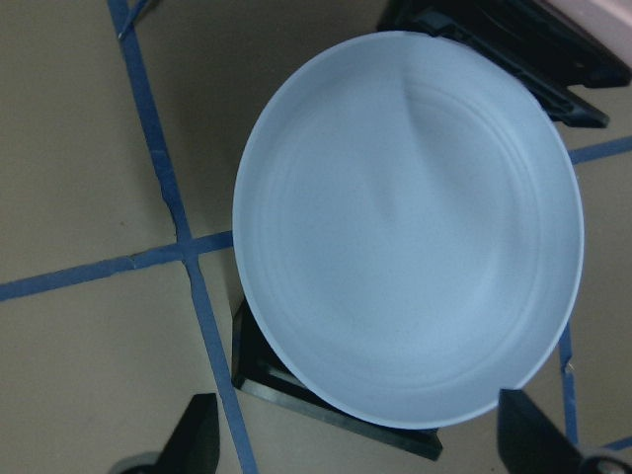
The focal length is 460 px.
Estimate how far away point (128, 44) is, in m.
0.24
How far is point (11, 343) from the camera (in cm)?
24.8
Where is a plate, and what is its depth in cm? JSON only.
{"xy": [409, 222], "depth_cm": 26.1}
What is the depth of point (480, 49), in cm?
22.8
